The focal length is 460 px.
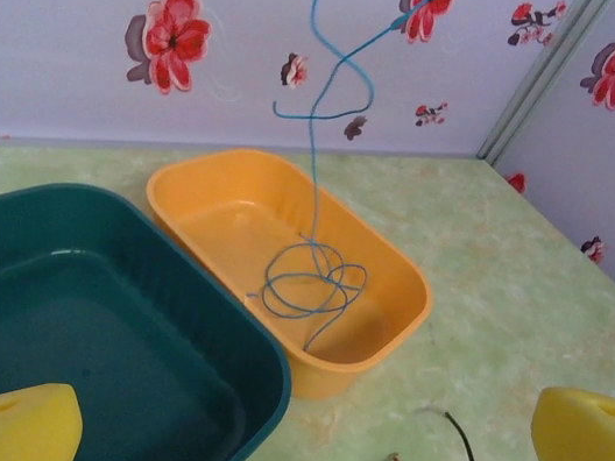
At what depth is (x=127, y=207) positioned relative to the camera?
347 millimetres

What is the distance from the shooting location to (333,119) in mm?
660

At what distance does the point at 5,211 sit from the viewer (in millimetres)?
316

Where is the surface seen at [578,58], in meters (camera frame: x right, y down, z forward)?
(0.427, -0.271, 0.727)

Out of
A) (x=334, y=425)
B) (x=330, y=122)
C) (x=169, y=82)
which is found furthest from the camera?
(x=330, y=122)

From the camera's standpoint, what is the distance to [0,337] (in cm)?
30.2

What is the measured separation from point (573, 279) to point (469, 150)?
32.3 centimetres

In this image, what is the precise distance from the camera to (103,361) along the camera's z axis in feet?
1.028

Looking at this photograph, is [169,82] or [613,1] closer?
[169,82]

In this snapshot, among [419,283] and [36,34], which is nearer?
[419,283]

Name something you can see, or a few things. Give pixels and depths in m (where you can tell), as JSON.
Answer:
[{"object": "orange tray", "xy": [394, 332]}, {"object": "teal tray", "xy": [220, 349], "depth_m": 0.327}]

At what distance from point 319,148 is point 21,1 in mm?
399

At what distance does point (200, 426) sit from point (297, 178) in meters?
0.252

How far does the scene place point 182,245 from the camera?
34.2cm

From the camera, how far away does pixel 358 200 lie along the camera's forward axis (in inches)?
22.83

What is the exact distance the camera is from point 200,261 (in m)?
0.332

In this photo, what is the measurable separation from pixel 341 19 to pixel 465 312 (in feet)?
1.229

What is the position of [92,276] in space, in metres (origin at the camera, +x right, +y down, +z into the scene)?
(-0.172, 0.037, 0.362)
